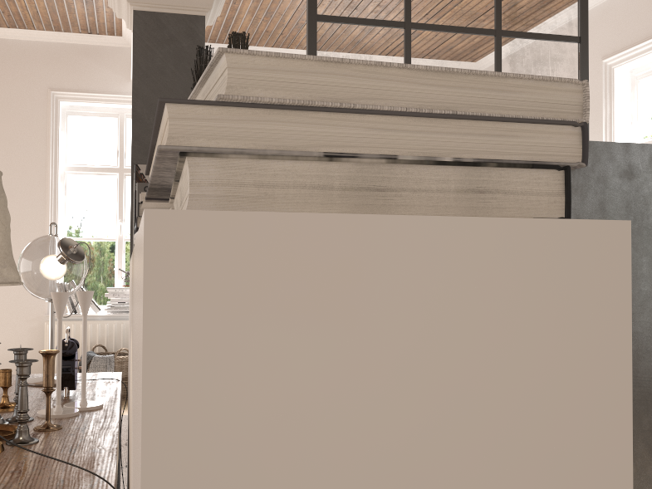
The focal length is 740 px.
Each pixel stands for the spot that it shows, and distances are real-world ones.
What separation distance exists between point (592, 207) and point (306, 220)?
2.59 m

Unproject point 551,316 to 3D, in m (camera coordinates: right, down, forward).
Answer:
(0.10, 0.03, 0.35)

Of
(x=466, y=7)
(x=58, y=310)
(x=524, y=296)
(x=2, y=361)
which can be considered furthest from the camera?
(x=2, y=361)

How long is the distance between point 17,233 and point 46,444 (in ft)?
17.6

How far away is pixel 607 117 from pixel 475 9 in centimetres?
306

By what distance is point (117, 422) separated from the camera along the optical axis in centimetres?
145

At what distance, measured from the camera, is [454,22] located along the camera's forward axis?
107 inches

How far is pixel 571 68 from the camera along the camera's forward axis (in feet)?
9.27

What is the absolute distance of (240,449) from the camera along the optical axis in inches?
12.0

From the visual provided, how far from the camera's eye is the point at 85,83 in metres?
6.34

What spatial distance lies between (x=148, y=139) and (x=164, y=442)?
2.11 m

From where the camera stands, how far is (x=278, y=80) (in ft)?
1.09

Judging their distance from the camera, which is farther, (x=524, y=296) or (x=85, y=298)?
(x=85, y=298)

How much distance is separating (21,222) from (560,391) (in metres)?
6.43

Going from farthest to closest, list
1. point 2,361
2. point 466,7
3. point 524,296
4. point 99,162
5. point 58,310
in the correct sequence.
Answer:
point 99,162 → point 2,361 → point 466,7 → point 58,310 → point 524,296

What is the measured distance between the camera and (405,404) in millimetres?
325

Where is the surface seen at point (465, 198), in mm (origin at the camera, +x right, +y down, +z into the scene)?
(67, -22, 357)

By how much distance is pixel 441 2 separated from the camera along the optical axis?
8.84 feet

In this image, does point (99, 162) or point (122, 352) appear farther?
point (99, 162)

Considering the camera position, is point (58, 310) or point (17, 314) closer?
point (58, 310)

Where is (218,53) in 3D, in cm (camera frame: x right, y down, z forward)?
(-5, -8, 32)

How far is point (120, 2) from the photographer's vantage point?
240 cm

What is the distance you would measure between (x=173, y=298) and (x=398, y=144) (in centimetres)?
13
